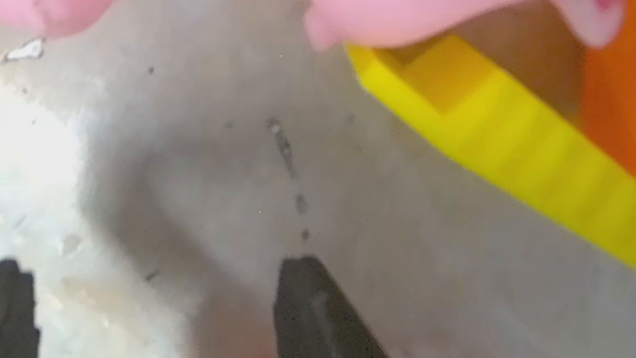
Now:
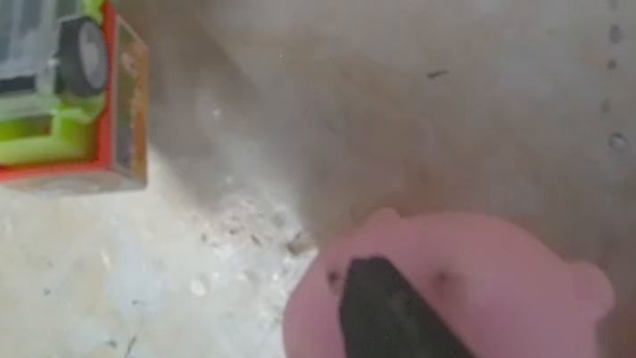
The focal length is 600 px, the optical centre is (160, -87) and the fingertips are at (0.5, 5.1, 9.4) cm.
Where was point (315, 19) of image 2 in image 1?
[27, 242]
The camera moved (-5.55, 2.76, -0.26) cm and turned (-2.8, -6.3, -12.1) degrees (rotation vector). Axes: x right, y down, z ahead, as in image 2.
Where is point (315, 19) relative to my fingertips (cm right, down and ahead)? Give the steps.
In image 1: (27, 242)
Lens distortion: small
Without the rotation = (27, 242) rotated by (2.8, 6.3, 12.1) degrees = (37, 171)
Shift in x = 37 - 315 = -278 px
Pixels from centre = 37 - 160 = -123 px
Depth = (focal length * move right - pixels from centre * move ahead) / shift = (600 * (-5.55) - (-123) * (-0.26)) / (-278) = (-3330 - 31.98) / (-278) = -3361.98 / (-278) = 12.1 cm
Right of the camera = (x - centre x) * depth / focal length = (315 - 160) * 12.1 / 600 = 3.1 cm
Down from the camera = (y - centre y) * depth / focal length = (19 - (-87)) * 12.1 / 600 = 2.1 cm
Offset = (right, down, depth) - fingertips = (3.1, 2.1, 12.1) - (0.5, 5.1, 9.4) = (2.6, -3.0, 2.7) cm
Between the fingers? no
